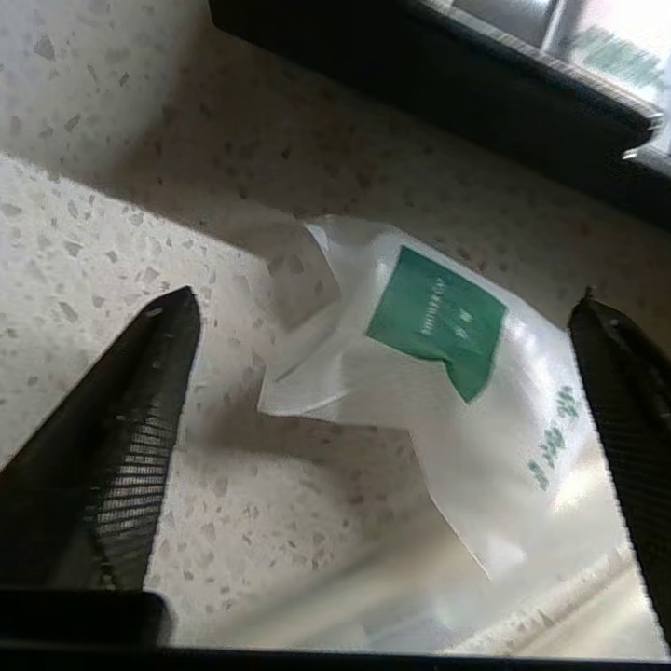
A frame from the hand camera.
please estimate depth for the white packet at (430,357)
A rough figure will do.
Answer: It's roughly 12 centimeters from the lens.
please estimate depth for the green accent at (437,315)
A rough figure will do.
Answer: It's roughly 12 centimeters from the lens.
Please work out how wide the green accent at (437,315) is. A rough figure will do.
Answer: I'd say 3 centimeters.
